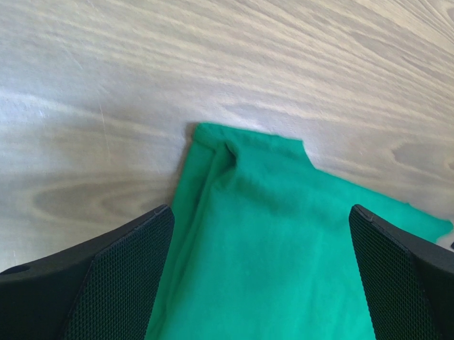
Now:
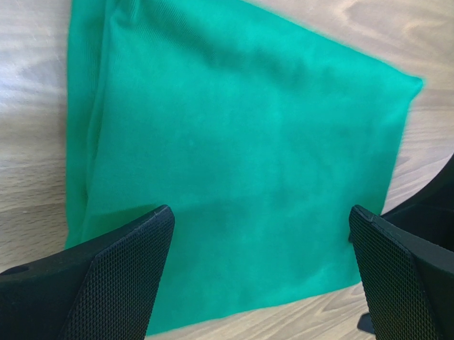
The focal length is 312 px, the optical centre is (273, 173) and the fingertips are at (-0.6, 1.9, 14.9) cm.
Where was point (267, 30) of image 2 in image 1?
[323, 191]
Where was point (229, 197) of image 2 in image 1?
[268, 319]
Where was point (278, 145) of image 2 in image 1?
[314, 274]
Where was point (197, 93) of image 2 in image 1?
[259, 236]
